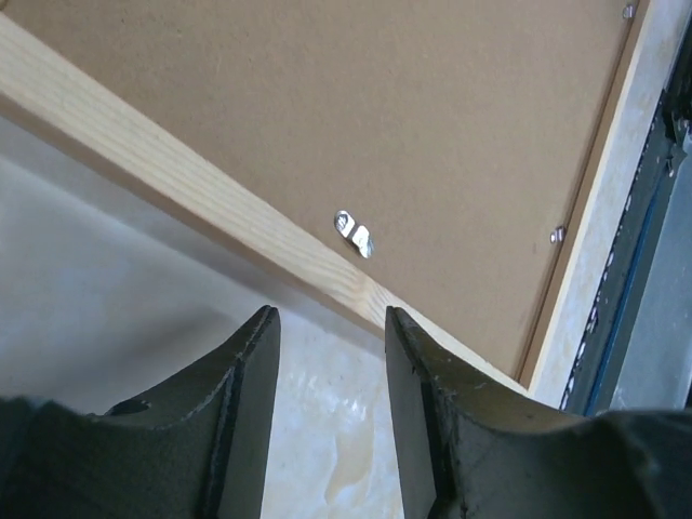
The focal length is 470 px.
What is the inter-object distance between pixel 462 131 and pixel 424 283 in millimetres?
79

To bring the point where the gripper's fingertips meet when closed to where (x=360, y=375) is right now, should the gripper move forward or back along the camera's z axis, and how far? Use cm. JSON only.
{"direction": "forward", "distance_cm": 5.9}

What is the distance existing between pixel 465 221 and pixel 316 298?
10.9 centimetres

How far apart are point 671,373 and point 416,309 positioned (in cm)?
66.4

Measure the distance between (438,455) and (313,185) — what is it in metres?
0.118

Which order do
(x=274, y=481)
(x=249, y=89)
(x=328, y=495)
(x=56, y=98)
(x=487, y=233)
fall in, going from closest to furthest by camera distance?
1. (x=56, y=98)
2. (x=249, y=89)
3. (x=274, y=481)
4. (x=328, y=495)
5. (x=487, y=233)

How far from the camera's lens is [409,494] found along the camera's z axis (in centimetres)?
10.2

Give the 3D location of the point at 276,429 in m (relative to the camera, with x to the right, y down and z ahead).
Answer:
(-0.027, 0.065, 0.176)

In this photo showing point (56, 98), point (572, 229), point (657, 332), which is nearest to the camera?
point (56, 98)

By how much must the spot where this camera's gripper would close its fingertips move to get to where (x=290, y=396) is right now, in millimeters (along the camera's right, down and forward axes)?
(-17, 34, 31)

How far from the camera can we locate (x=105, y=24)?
0.387 ft

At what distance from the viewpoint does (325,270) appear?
0.169 meters

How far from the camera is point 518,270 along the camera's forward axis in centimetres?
29.6

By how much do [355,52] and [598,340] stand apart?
388 millimetres

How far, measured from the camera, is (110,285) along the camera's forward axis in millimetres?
127

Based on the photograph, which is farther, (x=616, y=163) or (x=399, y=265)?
(x=616, y=163)

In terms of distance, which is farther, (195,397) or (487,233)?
(487,233)

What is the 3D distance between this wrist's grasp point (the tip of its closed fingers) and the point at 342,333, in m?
0.048

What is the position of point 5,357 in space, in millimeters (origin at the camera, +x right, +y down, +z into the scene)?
(-84, 24, 111)

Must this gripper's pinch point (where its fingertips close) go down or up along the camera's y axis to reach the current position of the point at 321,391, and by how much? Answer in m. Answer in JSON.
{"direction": "down", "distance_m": 0.035}

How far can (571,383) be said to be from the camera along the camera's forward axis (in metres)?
0.410

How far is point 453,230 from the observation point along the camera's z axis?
0.789ft

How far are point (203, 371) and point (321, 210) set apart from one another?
0.096 meters

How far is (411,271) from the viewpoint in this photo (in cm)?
22.0

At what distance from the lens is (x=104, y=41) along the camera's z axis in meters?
0.118

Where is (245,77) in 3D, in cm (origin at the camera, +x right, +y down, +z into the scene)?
(-3.2, -5.8, 14.8)

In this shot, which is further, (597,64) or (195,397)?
(597,64)
